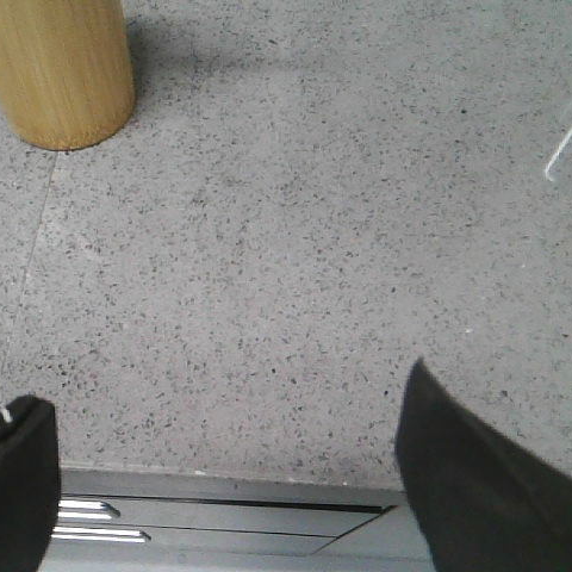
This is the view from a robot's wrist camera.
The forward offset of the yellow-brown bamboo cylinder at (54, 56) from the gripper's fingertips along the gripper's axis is 8 inches.
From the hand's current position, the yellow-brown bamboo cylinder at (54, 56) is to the left.
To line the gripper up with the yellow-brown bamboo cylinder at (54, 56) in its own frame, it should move 3 inches to the left and 3 inches up.
